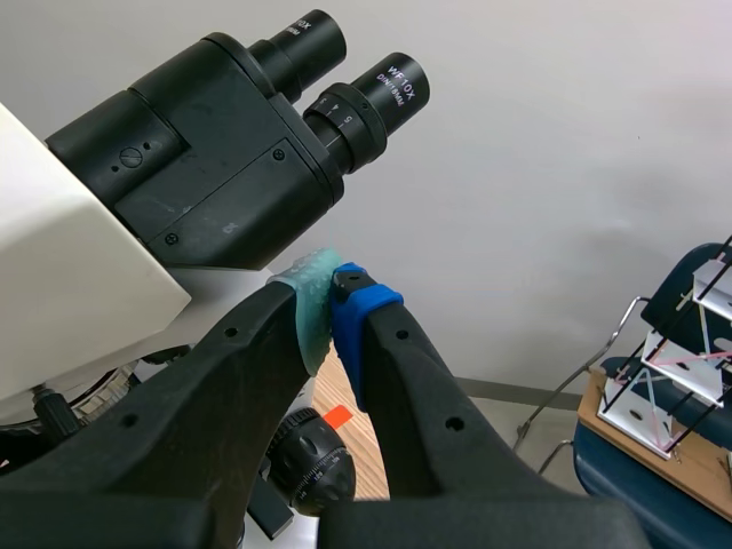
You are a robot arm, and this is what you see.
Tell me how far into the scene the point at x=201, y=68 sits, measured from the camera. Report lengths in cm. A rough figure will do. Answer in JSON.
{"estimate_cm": 16}
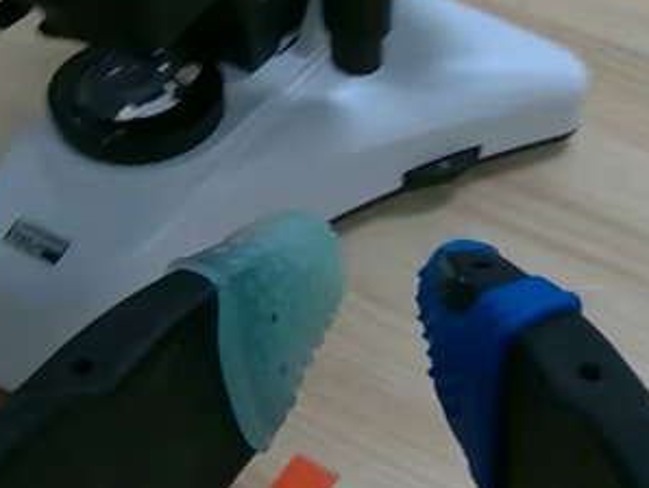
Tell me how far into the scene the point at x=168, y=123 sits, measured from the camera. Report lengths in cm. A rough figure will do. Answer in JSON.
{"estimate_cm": 32}
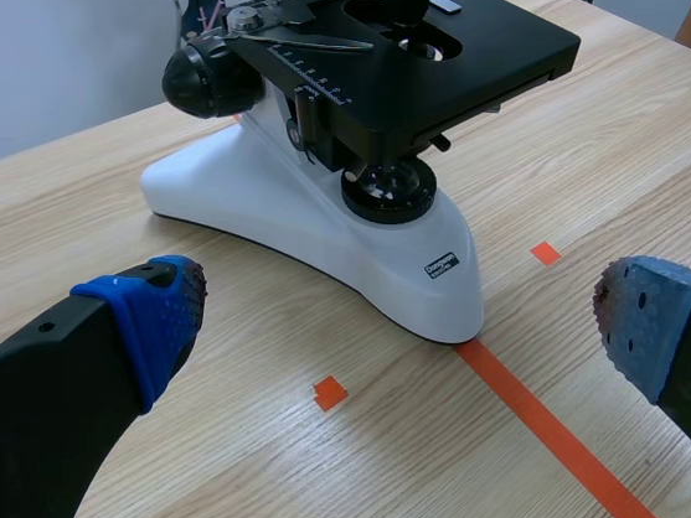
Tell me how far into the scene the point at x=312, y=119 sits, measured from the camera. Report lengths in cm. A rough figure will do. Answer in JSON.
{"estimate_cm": 24}
